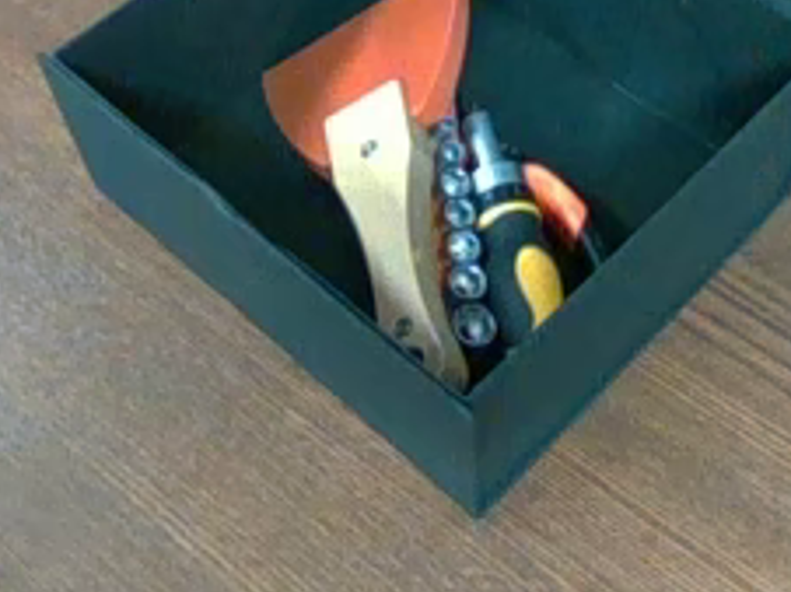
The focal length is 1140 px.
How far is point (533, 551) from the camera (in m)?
0.370
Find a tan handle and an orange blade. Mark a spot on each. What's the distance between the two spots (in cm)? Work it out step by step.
Tan handle: pixel (383, 159), depth: about 40.7 cm
Orange blade: pixel (404, 36), depth: about 43.4 cm
Offset across the image: about 5.1 cm
Depth offset = 43.4 - 40.7 = 2.7 cm
Total distance = sqrt(offset across the image^2 + depth offset^2) = sqrt(5.1^2 + 2.7^2) = 5.8 cm
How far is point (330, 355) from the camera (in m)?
0.373
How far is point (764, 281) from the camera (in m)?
0.419
